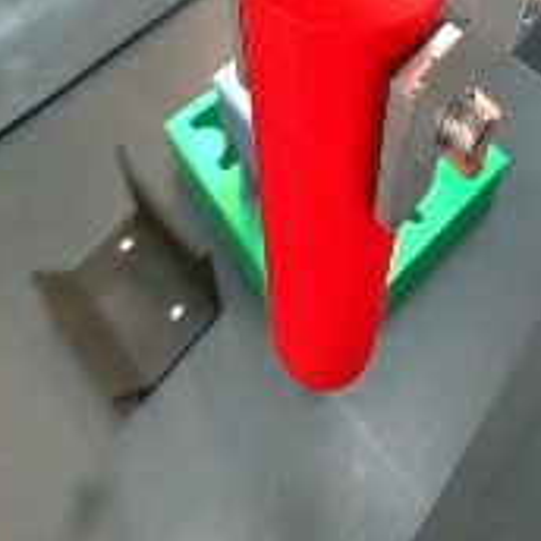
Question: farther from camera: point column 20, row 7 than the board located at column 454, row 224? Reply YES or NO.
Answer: YES.

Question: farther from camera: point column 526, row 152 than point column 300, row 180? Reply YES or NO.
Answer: YES.

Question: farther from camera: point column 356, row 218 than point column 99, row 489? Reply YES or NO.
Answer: NO.

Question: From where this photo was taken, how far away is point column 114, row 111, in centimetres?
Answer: 54.4 cm.

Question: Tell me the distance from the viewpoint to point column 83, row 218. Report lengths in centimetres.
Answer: 48.9 cm.

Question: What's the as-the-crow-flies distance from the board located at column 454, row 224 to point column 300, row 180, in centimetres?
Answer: 32.4 cm.

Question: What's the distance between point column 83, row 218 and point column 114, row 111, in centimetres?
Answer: 10.9 cm.

